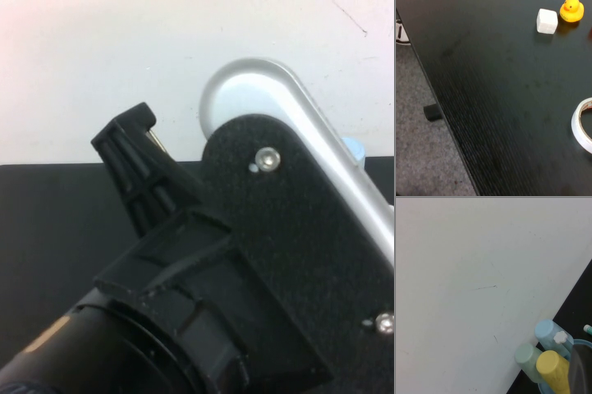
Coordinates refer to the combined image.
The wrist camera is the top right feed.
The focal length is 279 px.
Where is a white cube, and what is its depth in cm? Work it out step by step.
Location: (547, 20)
Edge pixels: (544, 33), (549, 10)
Span in the image = √((549 − 544)² + (33 − 10)²) = 24 px
Physical span ≈ 4.0 cm
Distance from the camera = focal length × physical span ÷ span in the image = 279 × 4.0 ÷ 24 = 46.5 cm
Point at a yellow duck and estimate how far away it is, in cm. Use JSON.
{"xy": [571, 9], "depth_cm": 50.1}
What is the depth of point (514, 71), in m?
0.428
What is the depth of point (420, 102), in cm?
121.1
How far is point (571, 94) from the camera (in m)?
0.427
